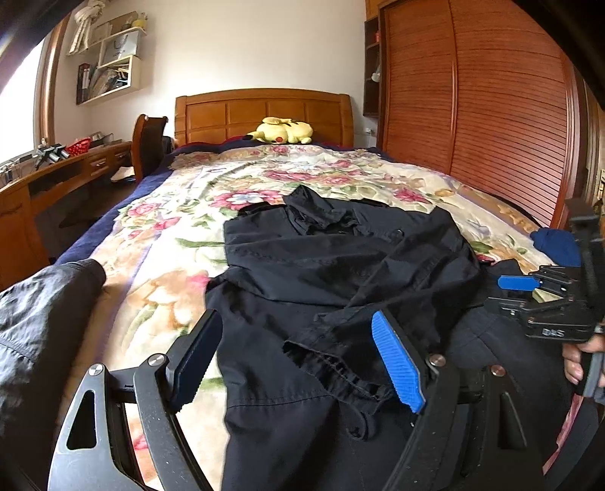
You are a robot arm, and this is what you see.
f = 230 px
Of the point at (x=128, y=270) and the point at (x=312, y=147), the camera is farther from the point at (x=312, y=147).
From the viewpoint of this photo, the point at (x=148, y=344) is 195 mm away.
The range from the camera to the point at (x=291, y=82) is 1442 mm.
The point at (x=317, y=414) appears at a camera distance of 140 mm.
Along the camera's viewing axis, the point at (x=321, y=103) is 1528 mm out.
